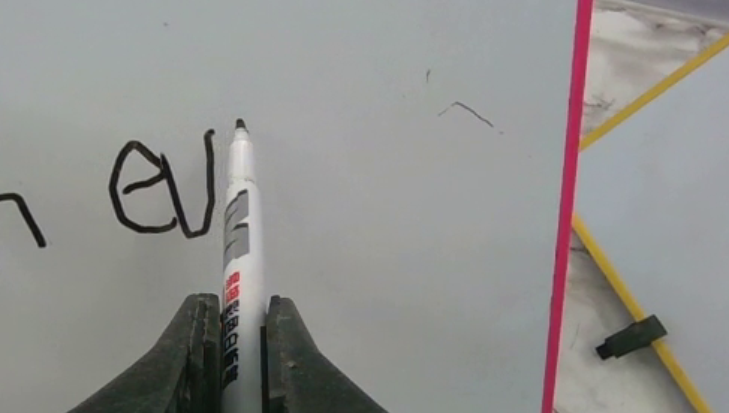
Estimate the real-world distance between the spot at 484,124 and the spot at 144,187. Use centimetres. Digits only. 12.6
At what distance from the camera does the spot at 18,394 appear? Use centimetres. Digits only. 23.5
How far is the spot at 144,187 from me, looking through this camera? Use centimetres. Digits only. 21.7
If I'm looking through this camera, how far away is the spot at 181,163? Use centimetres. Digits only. 21.8
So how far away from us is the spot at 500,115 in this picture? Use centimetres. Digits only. 25.0
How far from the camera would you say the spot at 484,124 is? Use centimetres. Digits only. 24.9
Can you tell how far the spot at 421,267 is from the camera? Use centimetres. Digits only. 26.9
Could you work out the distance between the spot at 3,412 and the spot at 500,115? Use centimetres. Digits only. 22.4
